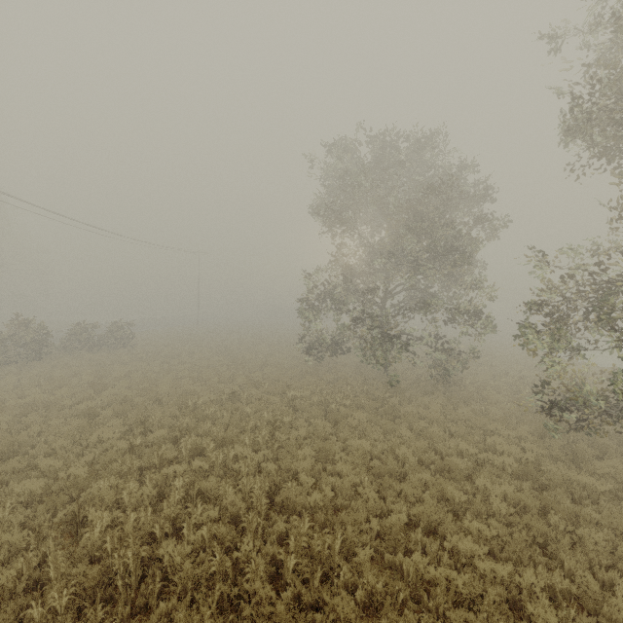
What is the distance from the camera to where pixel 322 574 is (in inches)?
226

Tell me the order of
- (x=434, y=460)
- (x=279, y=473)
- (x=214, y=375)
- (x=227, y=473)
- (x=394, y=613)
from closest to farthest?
(x=394, y=613) → (x=279, y=473) → (x=227, y=473) → (x=434, y=460) → (x=214, y=375)

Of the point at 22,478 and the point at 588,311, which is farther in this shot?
the point at 588,311

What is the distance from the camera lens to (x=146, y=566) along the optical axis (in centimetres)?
566

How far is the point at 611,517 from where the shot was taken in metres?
6.91

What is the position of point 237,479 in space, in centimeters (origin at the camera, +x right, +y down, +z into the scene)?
(-207, 466, 865)

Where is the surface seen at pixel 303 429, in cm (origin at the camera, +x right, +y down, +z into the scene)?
(-29, 411, 1083)

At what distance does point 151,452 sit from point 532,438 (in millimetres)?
12802

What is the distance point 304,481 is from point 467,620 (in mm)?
4398

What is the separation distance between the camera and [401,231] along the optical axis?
14.1 m

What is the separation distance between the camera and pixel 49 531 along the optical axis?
240 inches

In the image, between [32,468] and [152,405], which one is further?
[152,405]

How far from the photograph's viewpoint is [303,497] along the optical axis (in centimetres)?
755

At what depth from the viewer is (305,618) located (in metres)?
4.62

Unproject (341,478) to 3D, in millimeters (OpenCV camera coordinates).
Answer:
(864, 4857, 9062)

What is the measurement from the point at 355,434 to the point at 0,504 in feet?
32.3

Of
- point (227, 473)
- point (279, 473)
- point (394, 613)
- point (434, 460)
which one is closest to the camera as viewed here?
point (394, 613)

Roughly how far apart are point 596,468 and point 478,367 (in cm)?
1368

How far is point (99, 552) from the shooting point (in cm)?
600

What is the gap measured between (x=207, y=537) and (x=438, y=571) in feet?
14.2

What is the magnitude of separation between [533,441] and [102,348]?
31942 mm
